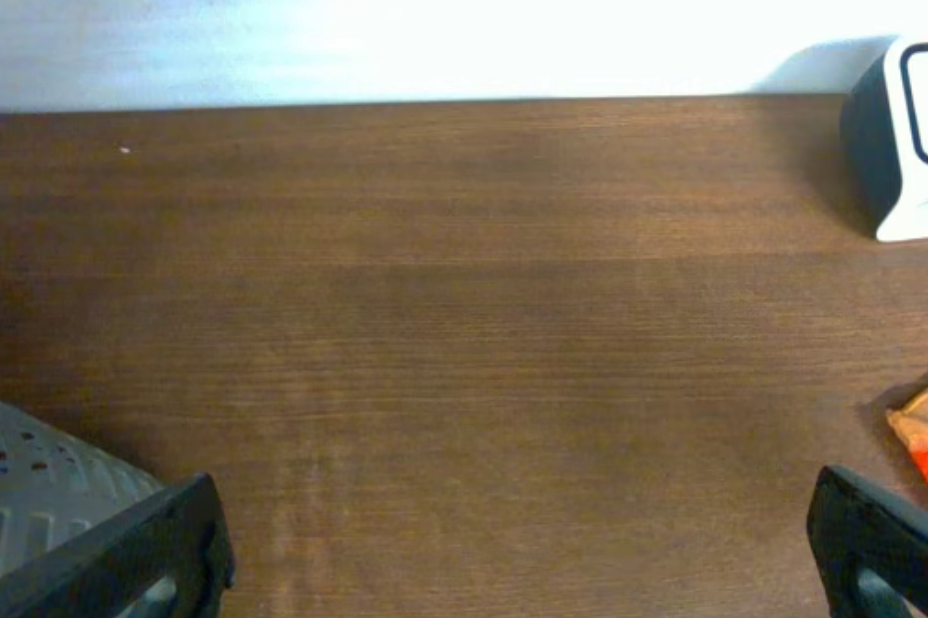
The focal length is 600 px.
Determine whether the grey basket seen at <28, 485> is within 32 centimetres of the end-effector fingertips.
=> yes
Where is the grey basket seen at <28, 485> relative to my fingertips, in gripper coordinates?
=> 18.2 centimetres to the left, then 8.7 centimetres down, then 9.3 centimetres forward
